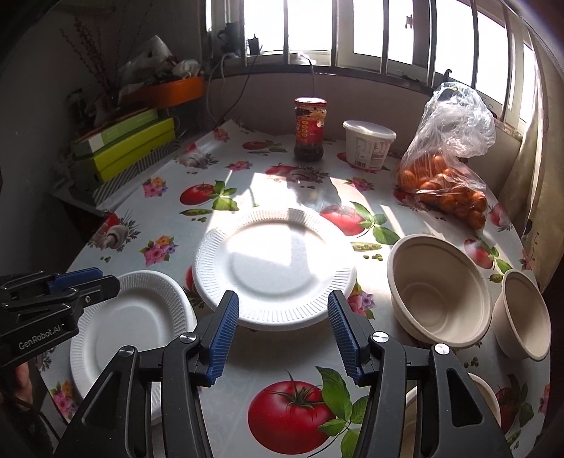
<question>Along the viewing direction, how far away is the red sauce jar?
[A] 66.9 centimeters
[B] 36.5 centimeters
[C] 20.0 centimeters</question>
<answer>B</answer>
<question>Taking depth into account, what's the distance between the beige bowl at (441, 301) and the red sauce jar at (310, 109)?
[A] 127.3 centimeters
[B] 21.6 centimeters
[C] 39.0 centimeters
[D] 70.5 centimeters</question>
<answer>C</answer>
<question>Range to the white paper plate at (284, 260)?
[A] 149.9 centimeters
[B] 24.1 centimeters
[C] 81.5 centimeters
[D] 44.3 centimeters</question>
<answer>B</answer>
<question>the white paper plate at (284, 260) broader than 32 centimeters
[A] Yes
[B] No</question>
<answer>B</answer>
